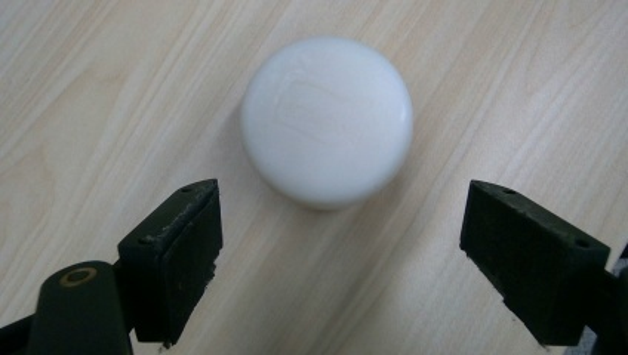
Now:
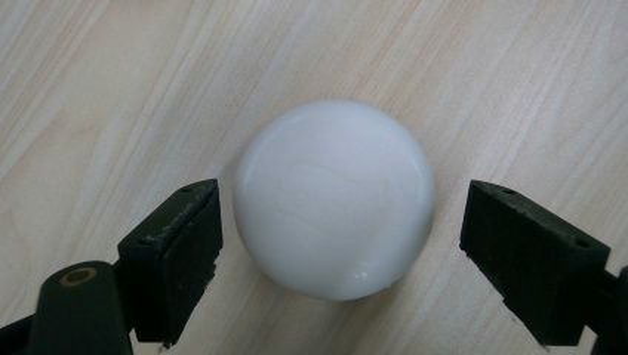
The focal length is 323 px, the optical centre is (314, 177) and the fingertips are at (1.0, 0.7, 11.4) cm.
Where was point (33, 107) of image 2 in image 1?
[68, 58]
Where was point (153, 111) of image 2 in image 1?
[173, 62]
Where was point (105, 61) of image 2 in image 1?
[134, 20]
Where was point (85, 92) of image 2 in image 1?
[114, 46]
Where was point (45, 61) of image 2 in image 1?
[82, 20]
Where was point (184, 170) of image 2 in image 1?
[196, 113]
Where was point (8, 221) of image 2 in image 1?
[38, 155]
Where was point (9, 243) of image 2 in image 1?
[37, 175]
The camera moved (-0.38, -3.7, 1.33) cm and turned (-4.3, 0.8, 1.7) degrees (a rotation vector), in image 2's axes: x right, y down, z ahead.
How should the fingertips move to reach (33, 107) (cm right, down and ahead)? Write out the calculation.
Match in image 1: (68, 58)
Lens distortion: small
Without the rotation = (68, 58) rotated by (4.3, -0.8, -1.7) degrees = (49, 36)
Shift in y = 36 - 107 = -71 px
Pixels from centre = 36 - 177 = -141 px
Depth = (focal length * move down - pixels from centre * move ahead) / shift = (323 * (-3.7) - (-141) * 1.33) / (-71) = (-1195.1 - (-187.53)) / (-71) = -1007.57 / (-71) = 14.2 cm
Right of the camera = (x - centre x) * depth / focal length = (33 - 314) * 14.2 / 323 = -12.4 cm
Down from the camera = (y - centre y) * depth / focal length = (107 - 177) * 14.2 / 323 = -3.1 cm
Offset = (right, down, depth) - fingertips = (-12.4, -3.1, 14.2) - (1.0, 0.7, 11.4) = (-13.4, -3.8, 2.8) cm
Would the fingertips close on that exact spot? no
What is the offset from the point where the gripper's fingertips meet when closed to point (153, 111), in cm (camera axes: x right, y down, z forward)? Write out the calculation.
Match in image 1: (173, 62)
Lens distortion: small
Without the rotation = (173, 62) rotated by (4.3, -0.8, -1.7) degrees = (159, 38)
Shift in y = 38 - 111 = -73 px
Pixels from centre = 38 - 177 = -139 px
Depth = (focal length * move down - pixels from centre * move ahead) / shift = (323 * (-3.7) - (-139) * 1.33) / (-73) = (-1195.1 - (-184.87)) / (-73) = -1010.23 / (-73) = 13.8 cm
Right of the camera = (x - centre x) * depth / focal length = (153 - 314) * 13.8 / 323 = -6.9 cm
Down from the camera = (y - centre y) * depth / focal length = (111 - 177) * 13.8 / 323 = -2.8 cm
Offset = (right, down, depth) - fingertips = (-6.9, -2.8, 13.8) - (1.0, 0.7, 11.4) = (-7.9, -3.5, 2.4) cm
Would the fingertips close on that exact spot? no
